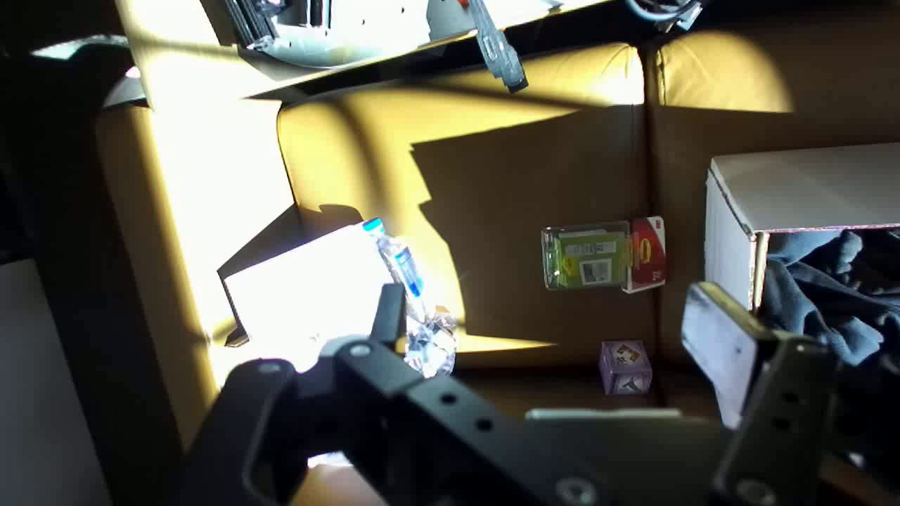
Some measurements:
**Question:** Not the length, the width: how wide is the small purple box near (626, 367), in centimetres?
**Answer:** 7.8cm.

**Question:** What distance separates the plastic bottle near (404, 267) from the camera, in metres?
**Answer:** 0.806m.

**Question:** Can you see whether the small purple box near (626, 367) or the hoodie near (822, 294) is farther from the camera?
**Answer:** The small purple box.

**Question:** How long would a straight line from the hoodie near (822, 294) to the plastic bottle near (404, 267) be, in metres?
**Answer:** 0.531m.

